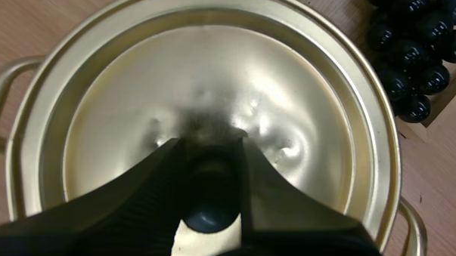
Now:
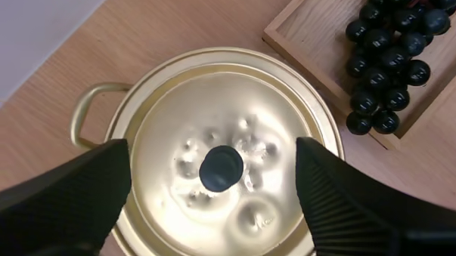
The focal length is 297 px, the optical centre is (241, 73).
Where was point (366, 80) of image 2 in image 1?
[395, 55]
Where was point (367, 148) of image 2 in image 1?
hidden
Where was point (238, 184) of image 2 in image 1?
hidden
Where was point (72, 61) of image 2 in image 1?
[2, 25]
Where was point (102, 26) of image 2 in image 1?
out of view
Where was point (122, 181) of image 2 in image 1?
on the gripper
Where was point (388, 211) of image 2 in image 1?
on the gripper
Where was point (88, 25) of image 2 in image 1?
out of view
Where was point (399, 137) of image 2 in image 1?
[426, 126]
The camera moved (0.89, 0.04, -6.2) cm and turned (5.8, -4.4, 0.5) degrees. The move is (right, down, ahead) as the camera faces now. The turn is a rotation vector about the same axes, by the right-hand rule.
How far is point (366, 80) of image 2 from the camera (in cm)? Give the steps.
Same point in image 1: (395, 55)
Lens distortion: small
Corrected for the turn = (395, 55) rotated by (-5.8, 4.4, -0.5) degrees = (425, 83)
Parallax in x = 425 - 366 = 59 px
Pixels from centre = 425 - 241 = 184 px
Depth = (focal length · move right - pixels from centre · move ahead) / parallax = (297 · 0.89 - 184 · (-6.2)) / 59 = (264.33 - (-1140.8)) / 59 = 1405.13 / 59 = 23.8 cm
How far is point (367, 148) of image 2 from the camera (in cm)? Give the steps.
Same point in image 1: hidden, so can't triangulate
Depth ≈ 27.5 cm
